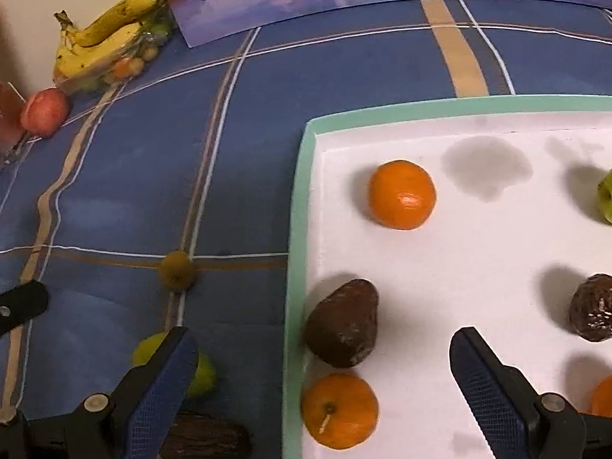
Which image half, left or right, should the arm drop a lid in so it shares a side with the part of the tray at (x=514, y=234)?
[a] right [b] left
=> a
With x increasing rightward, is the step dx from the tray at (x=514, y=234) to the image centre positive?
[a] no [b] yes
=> a
